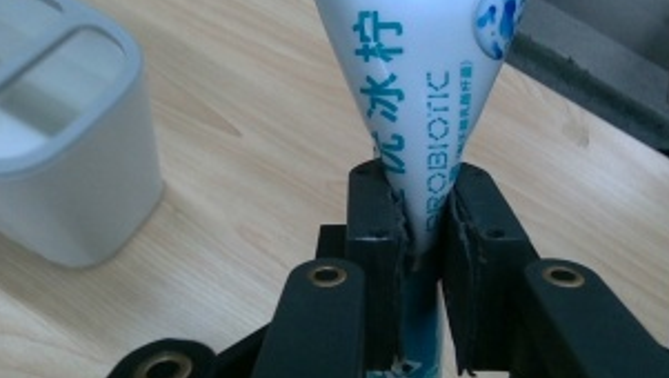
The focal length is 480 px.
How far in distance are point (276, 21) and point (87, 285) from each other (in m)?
0.220

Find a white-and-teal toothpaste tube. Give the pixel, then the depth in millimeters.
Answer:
(434, 45), 73 millimeters

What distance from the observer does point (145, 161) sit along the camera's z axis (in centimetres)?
23.4

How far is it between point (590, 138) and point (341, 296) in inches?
14.59

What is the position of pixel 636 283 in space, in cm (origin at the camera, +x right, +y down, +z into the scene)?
(20.8, 6.5, 31.8)

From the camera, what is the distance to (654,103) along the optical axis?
1261 millimetres

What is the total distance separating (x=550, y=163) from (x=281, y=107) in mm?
203

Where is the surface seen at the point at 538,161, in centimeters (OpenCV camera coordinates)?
(15.3, -2.1, 35.0)

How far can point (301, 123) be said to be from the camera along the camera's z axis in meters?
0.325

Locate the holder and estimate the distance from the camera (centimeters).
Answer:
(21, 158), 16.2 centimeters

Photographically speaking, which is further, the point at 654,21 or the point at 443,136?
the point at 654,21

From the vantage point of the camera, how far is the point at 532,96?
0.379 metres

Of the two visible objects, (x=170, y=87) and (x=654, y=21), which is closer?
(x=170, y=87)

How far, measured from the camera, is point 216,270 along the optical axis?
27.2 centimetres

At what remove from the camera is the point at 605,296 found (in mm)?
64

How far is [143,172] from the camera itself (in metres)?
0.240

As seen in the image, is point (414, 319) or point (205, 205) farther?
point (205, 205)

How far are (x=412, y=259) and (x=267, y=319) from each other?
186 millimetres

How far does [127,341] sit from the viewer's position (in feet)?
0.815
